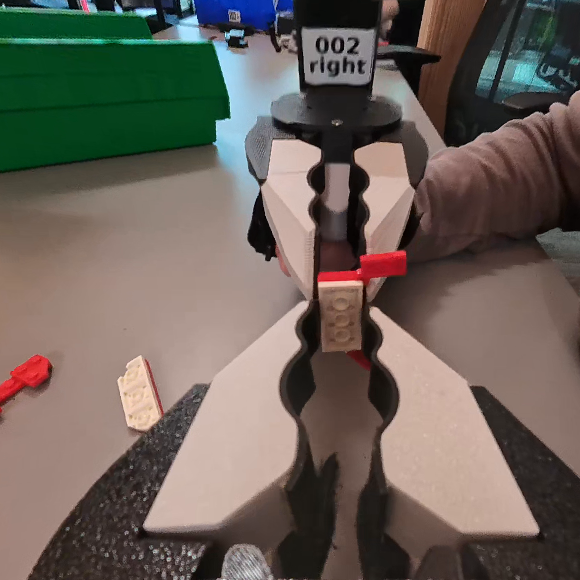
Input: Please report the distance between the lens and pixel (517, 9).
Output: 119.3 cm
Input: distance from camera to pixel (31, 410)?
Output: 20.6 cm
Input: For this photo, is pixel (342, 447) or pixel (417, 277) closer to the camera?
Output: Pixel (342, 447)
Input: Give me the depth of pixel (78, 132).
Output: 44.8 cm
